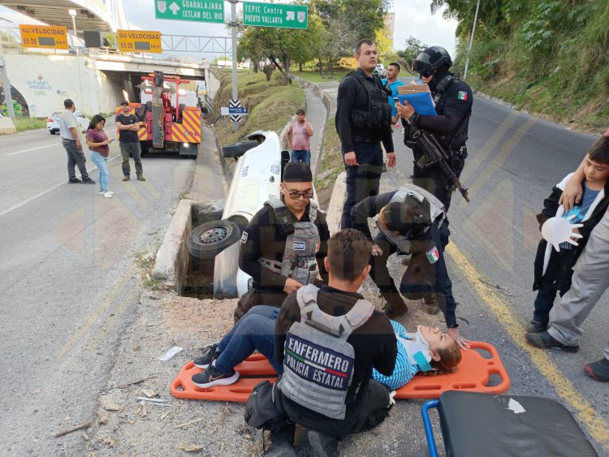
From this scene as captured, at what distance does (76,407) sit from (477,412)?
2383mm

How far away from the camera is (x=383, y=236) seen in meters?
3.20

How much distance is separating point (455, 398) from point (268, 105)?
1872cm

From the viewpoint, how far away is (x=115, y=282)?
14.4 feet

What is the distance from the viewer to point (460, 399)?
5.76 ft

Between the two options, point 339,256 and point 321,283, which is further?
point 321,283

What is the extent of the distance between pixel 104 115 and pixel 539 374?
3490 cm

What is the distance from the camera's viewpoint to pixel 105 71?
34188mm

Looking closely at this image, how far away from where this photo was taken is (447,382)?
253 cm

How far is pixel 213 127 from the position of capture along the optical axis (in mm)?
25875

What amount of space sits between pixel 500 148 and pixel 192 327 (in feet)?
26.6

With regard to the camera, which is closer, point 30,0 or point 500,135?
point 500,135

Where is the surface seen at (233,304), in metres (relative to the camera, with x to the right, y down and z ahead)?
(-0.67, 0.72, 3.78)

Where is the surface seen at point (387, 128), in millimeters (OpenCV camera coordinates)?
(793, -952, 3818)

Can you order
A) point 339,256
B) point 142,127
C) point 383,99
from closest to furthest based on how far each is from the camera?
1. point 339,256
2. point 383,99
3. point 142,127

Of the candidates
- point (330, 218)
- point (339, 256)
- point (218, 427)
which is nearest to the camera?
point (339, 256)

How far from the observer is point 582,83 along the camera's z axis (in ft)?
41.1

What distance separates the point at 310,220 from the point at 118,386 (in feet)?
5.66

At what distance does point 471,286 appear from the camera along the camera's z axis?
3730 millimetres

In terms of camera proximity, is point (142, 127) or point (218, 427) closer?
point (218, 427)

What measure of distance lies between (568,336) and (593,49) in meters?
13.2

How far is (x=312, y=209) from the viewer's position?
2961 mm

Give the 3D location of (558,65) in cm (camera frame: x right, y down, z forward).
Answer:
(897, -577, 1417)
